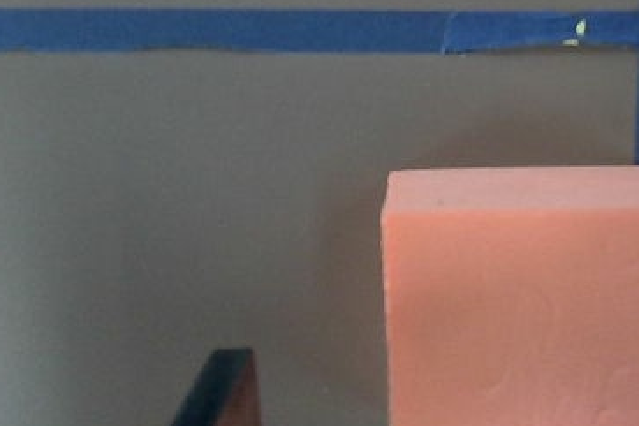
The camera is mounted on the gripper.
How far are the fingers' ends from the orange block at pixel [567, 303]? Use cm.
2.9
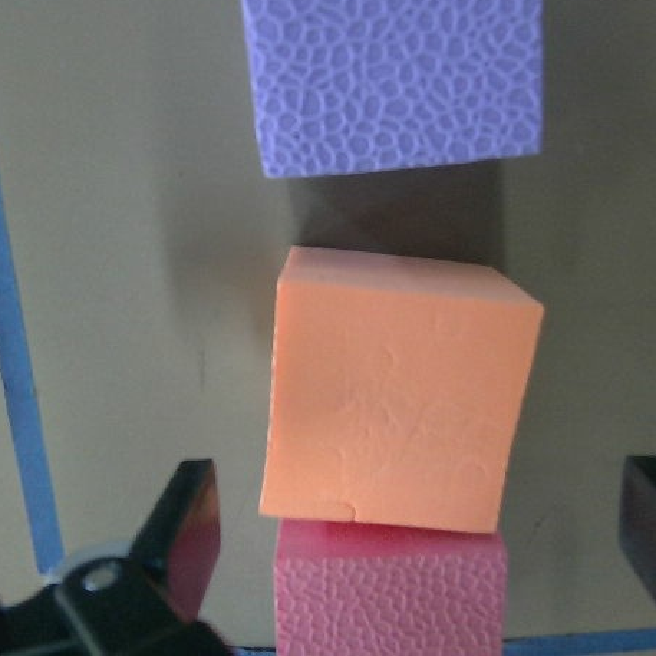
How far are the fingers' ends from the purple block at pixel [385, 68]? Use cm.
9.1
